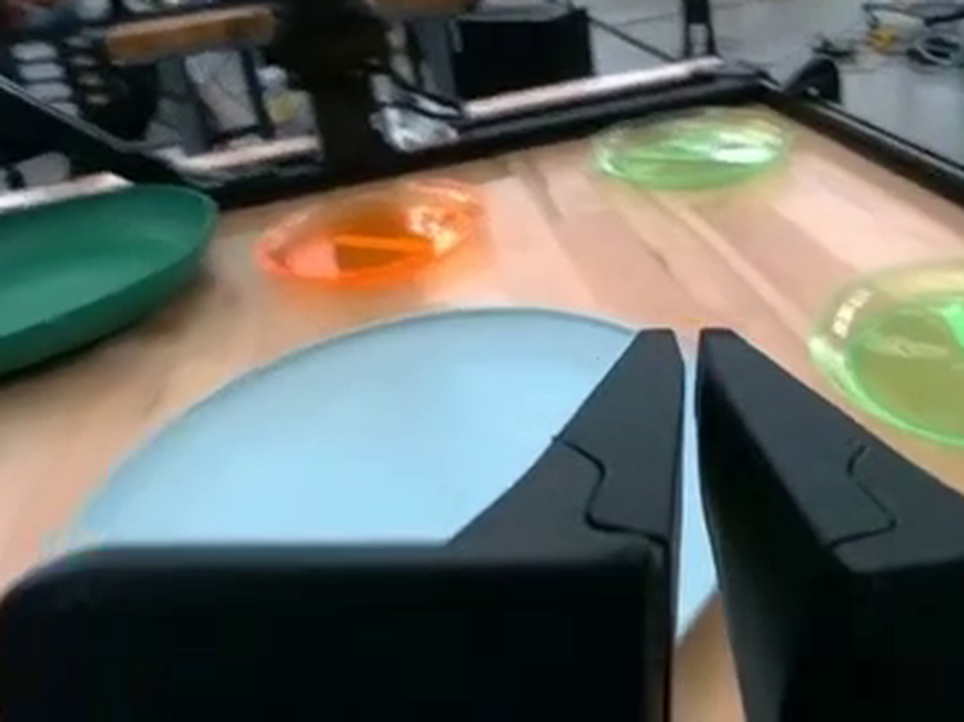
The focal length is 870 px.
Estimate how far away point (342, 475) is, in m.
0.353
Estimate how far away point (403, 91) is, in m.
0.767
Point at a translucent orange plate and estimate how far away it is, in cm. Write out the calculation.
Pixel: (366, 241)
Edge pixels: (261, 266), (484, 214)
Apparent size = sqrt((484 - 261)**2 + (266 - 214)**2) = 229 px
Actual size ~ 15.1 cm
Distance from the camera = focal length * actual size / apparent size = 870 * 15.1 / 229 = 57.4 cm
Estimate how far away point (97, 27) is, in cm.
208.5
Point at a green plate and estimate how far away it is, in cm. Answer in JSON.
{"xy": [3, 291], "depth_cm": 57.3}
